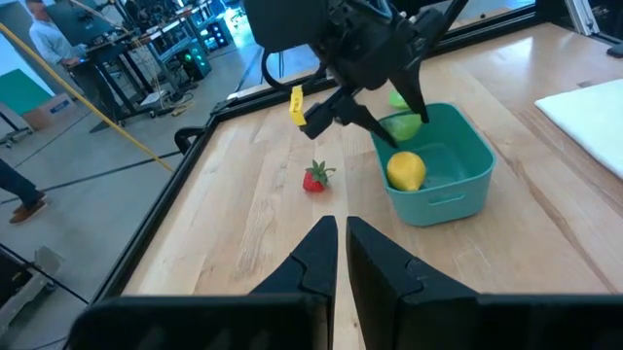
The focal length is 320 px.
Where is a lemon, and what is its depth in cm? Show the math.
Position in the image: (405, 164)
Edge pixels: (386, 171), (424, 171)
Span in pixels = 424 − 386 = 38 px
Actual span ≈ 4.1 cm
Distance from the camera = focal length × actual span / span in pixels = 320 × 4.1 / 38 = 34.5 cm
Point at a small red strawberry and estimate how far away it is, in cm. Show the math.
Position in the image: (316, 178)
Edge pixels: (309, 190), (324, 162)
Span in pixels = √((324 − 309)² + (190 − 162)²) = 32 px
Actual span ≈ 4.3 cm
Distance from the camera = focal length × actual span / span in pixels = 320 × 4.3 / 32 = 43.0 cm
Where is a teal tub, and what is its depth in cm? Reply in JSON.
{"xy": [449, 145], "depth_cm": 39.3}
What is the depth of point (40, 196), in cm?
287.3
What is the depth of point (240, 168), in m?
0.546
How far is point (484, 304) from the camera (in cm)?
3.5
